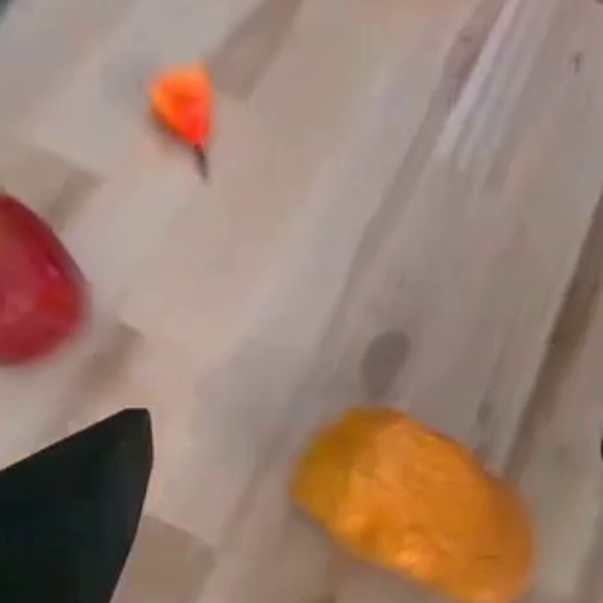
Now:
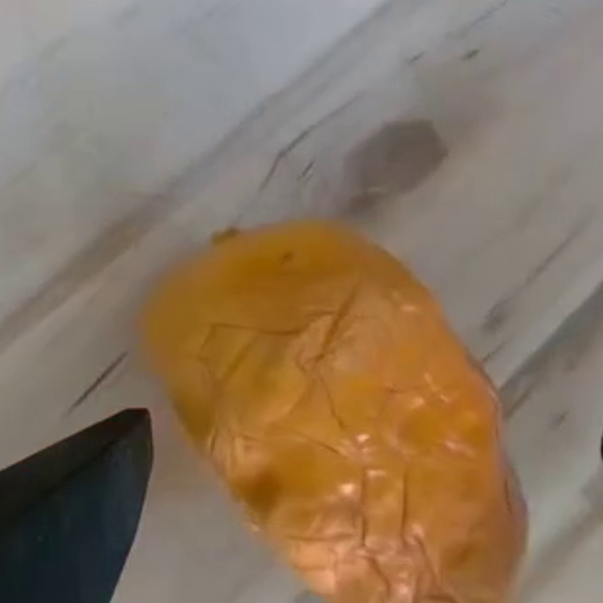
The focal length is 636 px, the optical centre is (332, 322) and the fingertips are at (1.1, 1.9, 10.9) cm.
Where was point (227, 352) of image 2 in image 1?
[328, 480]
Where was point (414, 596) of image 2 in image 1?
[468, 561]
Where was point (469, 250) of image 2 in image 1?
[448, 384]
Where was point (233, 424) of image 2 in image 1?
[343, 510]
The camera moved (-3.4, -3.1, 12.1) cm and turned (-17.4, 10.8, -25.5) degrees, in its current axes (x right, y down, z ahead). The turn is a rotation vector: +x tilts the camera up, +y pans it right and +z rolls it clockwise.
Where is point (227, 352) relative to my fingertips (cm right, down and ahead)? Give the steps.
Match in image 1: (328, 480)
Lens distortion: small
With the camera's turn undone = (328, 480) rotated by (17.4, -10.8, 25.5) degrees = (185, 247)
Shift in y = 247 - 352 = -105 px
Pixels from centre = 247 - 322 = -75 px
Depth = (focal length * move down - pixels from centre * move ahead) / shift = (636 * (-3.1) - (-75) * 12.1) / (-105) = (-1971.6 - (-907.5)) / (-105) = -1064.1 / (-105) = 10.1 cm
Right of the camera = (x - centre x) * depth / focal length = (227 - 332) * 10.1 / 636 = -1.7 cm
Down from the camera = (y - centre y) * depth / focal length = (352 - 322) * 10.1 / 636 = 0.5 cm
From the fingertips = (right, down, depth) - fingertips = (-1.7, 0.5, 10.1) - (1.1, 1.9, 10.9) = (-2.8, -1.4, -0.8) cm
Would closing now pinch that exact spot? maybe
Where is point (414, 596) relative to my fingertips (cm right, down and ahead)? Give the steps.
Match in image 1: (468, 561)
Lens distortion: small
With the camera's turn undone = (468, 561) rotated by (17.4, -10.8, 25.5) degrees = (278, 368)
Shift in y = 368 - 596 = -228 px
Pixels from centre = 368 - 322 = 46 px
Depth = (focal length * move down - pixels from centre * move ahead) / shift = (636 * (-3.1) - 46 * 12.1) / (-228) = (-1971.6 - 556.6) / (-228) = -2528.2 / (-228) = 11.1 cm
Right of the camera = (x - centre x) * depth / focal length = (414 - 332) * 11.1 / 636 = 1.4 cm
Down from the camera = (y - centre y) * depth / focal length = (596 - 322) * 11.1 / 636 = 4.8 cm
From the fingertips = (right, down, depth) - fingertips = (1.4, 4.8, 11.1) - (1.1, 1.9, 10.9) = (0.3, 2.9, 0.2) cm
Would closing now pinch that exact spot? no
